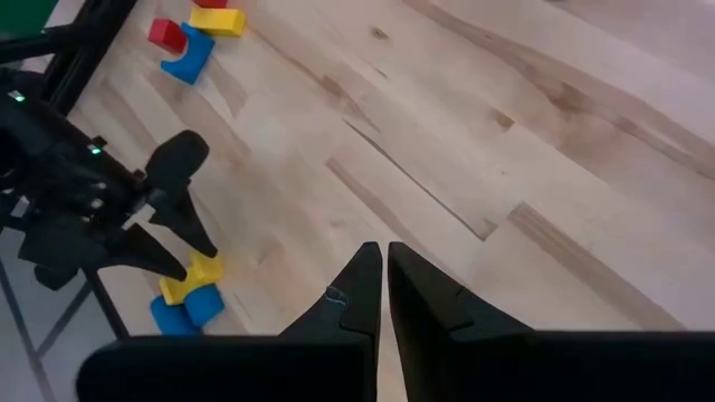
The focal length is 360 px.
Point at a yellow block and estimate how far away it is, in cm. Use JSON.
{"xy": [205, 273], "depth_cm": 37.0}
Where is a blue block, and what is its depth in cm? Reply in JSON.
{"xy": [184, 68], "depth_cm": 42.4}
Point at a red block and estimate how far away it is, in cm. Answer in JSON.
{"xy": [168, 37], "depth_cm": 43.4}
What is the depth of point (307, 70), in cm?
37.2
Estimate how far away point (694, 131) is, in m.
0.24
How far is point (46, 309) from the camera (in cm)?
196.2
